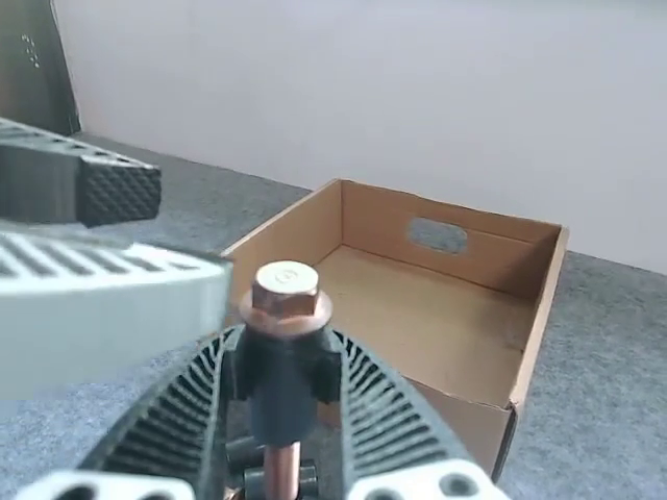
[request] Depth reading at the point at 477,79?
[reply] 44.0 cm
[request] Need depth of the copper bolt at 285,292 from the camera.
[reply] 10.7 cm
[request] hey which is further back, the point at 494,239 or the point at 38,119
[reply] the point at 38,119
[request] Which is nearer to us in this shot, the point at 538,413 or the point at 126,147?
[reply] the point at 538,413
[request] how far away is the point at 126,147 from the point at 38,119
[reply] 14.7 cm
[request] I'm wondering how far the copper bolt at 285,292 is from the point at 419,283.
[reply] 29.7 cm
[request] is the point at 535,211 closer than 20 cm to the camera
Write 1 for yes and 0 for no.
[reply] 0
